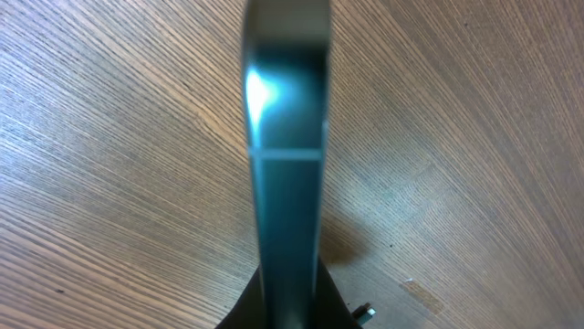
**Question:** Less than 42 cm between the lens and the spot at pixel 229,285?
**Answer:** yes

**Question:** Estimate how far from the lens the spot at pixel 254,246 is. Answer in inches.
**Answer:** roughly 9.7 in

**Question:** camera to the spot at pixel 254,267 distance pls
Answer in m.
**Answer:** roughly 0.257 m

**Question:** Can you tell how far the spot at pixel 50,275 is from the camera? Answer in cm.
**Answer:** roughly 21.7 cm

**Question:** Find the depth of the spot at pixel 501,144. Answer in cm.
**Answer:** roughly 25.9 cm

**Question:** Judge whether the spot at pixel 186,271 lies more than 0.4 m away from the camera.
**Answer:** no

